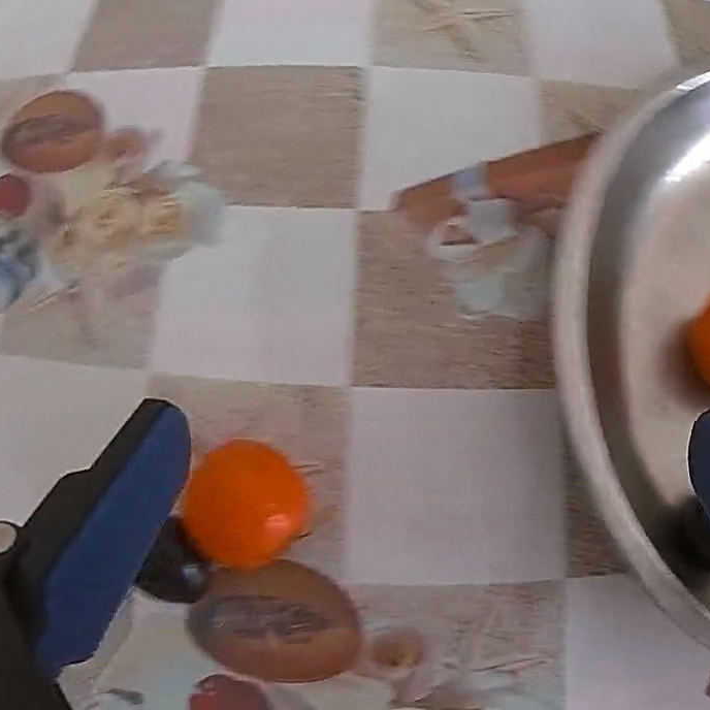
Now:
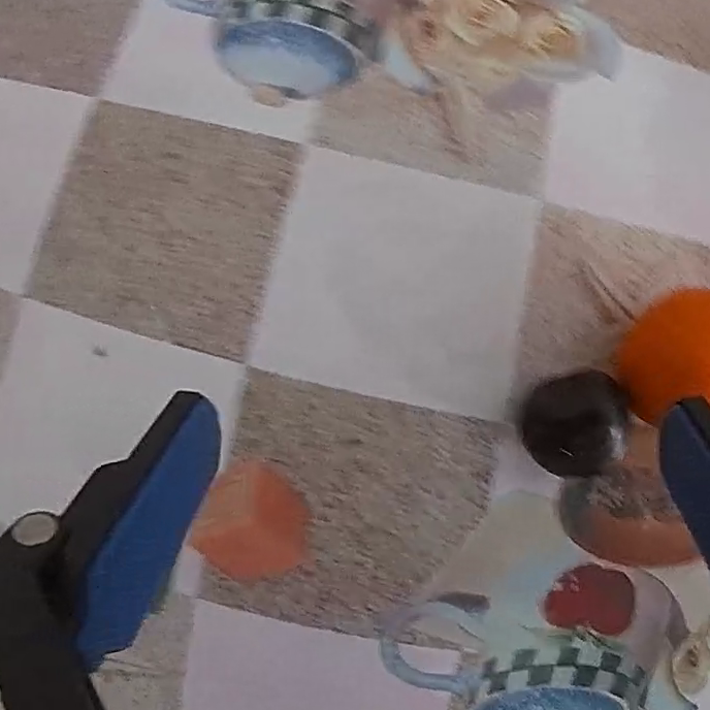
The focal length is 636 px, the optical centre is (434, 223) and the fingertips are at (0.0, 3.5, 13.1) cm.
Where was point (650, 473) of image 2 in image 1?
[269, 600]
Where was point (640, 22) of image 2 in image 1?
[252, 176]
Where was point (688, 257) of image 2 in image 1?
[291, 401]
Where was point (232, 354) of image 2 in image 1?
out of view
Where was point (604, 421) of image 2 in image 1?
[176, 563]
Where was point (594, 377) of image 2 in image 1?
[163, 524]
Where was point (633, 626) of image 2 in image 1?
out of view
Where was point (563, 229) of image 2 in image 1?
[170, 395]
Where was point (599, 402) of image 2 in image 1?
[164, 545]
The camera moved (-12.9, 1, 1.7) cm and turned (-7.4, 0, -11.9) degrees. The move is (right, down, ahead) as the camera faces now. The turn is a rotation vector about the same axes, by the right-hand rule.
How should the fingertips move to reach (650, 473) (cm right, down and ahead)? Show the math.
In image 1: (269, 600)
Lens distortion: too large to triangulate
Depth ≈ 15.7 cm
Right of the camera ≈ 5.9 cm
Down from the camera ≈ 6.8 cm
Offset = (right, down, depth) − fingertips = (5.9, 6.8, 15.7) − (0.0, 3.5, 13.1) = (5.9, 3.3, 2.6) cm
Between the fingers? no
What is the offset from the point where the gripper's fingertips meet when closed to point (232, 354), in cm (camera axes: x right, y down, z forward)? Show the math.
In image 1: out of view, so can't triangulate
Depth ≈ 15.1 cm
Right of the camera ≈ -5.0 cm
Down from the camera ≈ 3.3 cm
Offset = (right, down, depth) − fingertips = (-5.0, 3.3, 15.1) − (0.0, 3.5, 13.1) = (-5.0, -0.2, 2.0) cm
Between the fingers? no
